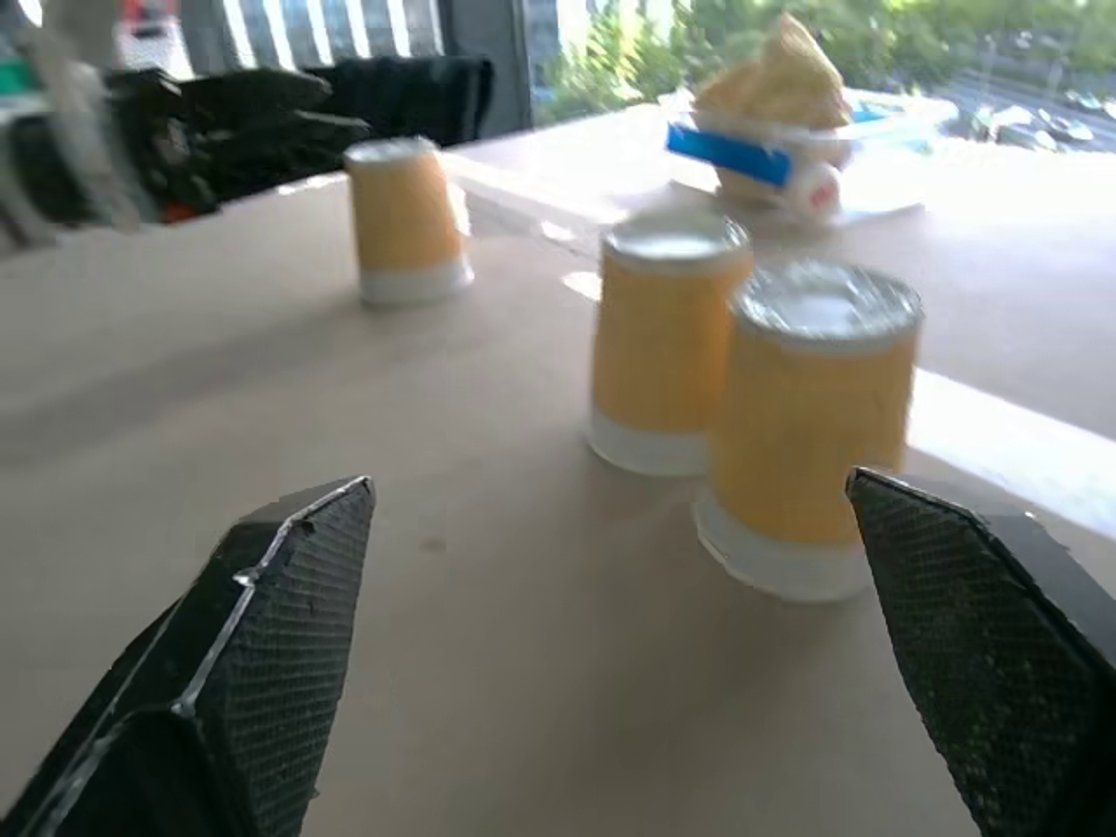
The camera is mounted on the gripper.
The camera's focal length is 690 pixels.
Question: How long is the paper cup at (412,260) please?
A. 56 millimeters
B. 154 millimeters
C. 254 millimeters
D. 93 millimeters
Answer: D

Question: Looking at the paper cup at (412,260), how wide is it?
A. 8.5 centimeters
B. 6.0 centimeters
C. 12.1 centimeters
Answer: B

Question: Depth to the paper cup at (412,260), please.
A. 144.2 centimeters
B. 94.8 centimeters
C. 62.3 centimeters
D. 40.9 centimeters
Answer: D

